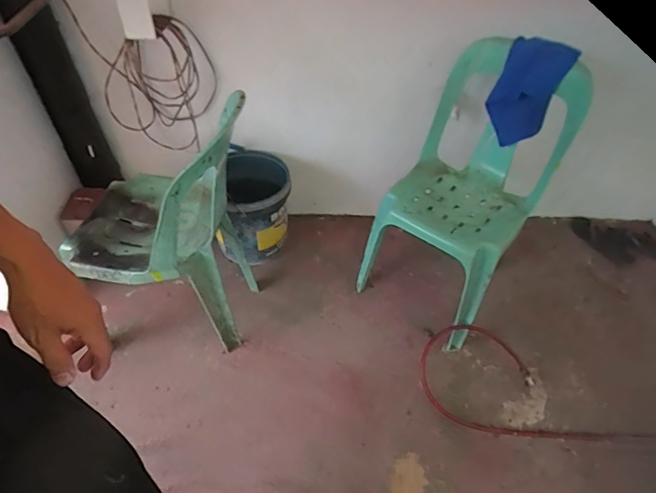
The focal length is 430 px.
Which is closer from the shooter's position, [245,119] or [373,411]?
[373,411]

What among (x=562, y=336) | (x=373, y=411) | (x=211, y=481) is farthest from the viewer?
(x=562, y=336)

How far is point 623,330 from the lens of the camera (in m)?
1.566

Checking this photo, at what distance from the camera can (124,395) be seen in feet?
4.264

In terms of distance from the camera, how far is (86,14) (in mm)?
1313

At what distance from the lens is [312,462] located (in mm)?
1174

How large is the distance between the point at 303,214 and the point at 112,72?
34.80 inches

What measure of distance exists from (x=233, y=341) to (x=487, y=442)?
81.4 centimetres

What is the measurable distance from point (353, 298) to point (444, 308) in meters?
0.317

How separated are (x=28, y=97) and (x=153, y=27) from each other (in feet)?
1.766

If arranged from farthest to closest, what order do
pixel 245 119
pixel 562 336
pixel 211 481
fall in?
pixel 245 119, pixel 562 336, pixel 211 481

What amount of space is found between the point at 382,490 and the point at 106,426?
0.808m

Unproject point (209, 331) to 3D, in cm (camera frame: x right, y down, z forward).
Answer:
(-40.0, 28.8, 146.9)

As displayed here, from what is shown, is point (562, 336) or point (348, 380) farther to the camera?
point (562, 336)

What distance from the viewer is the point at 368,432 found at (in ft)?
4.047

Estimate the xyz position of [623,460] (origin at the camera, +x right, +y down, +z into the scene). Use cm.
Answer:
(84.7, 61.3, 124.9)

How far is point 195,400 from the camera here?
1.312 meters

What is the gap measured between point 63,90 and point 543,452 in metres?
1.893

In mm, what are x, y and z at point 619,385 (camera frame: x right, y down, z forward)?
(936, 445, 1397)

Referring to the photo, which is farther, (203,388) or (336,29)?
(203,388)

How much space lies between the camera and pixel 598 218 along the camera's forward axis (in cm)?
187.6

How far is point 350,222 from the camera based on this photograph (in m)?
1.843

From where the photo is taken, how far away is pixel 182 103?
1466mm
